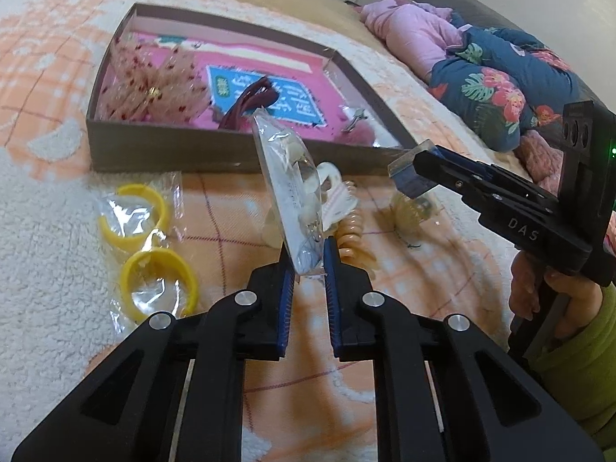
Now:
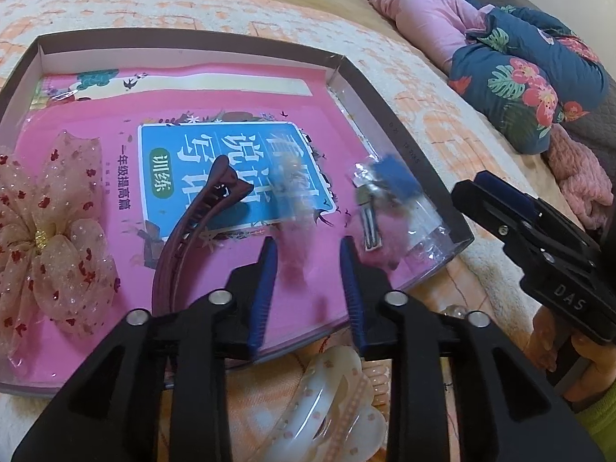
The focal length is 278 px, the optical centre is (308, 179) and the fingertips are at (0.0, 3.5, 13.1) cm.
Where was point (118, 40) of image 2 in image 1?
[187, 18]
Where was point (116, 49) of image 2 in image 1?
[186, 23]
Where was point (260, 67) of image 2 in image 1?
[279, 51]
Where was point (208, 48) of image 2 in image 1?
[245, 33]
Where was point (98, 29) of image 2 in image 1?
[175, 8]
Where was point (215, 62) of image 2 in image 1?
[249, 43]
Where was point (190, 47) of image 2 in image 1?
[234, 30]
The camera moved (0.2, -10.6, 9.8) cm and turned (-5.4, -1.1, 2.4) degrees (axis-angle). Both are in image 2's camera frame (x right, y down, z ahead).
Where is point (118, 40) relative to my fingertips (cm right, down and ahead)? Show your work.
Same point in image 1: (187, 18)
Lens distortion: too large to triangulate
Estimated depth ≈ 16.0 cm
Right of the camera ≈ -15.0 cm
Down from the camera ≈ -10.9 cm
From the fingertips = (right, down, depth) - fingertips = (-15.0, -10.9, 16.0) - (0.0, 3.5, 13.1) = (-15.0, -14.4, 2.9) cm
If I closed now, would that point be between the fingertips? no
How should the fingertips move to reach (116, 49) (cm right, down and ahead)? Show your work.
Same point in image 1: (186, 23)
Lens distortion: too large to triangulate
Estimated depth ≈ 16.4 cm
Right of the camera ≈ -15.2 cm
Down from the camera ≈ -10.4 cm
From the fingertips = (right, down, depth) - fingertips = (-15.2, -10.4, 16.4) - (0.0, 3.5, 13.1) = (-15.2, -13.9, 3.3) cm
If I closed now, would that point be between the fingertips? no
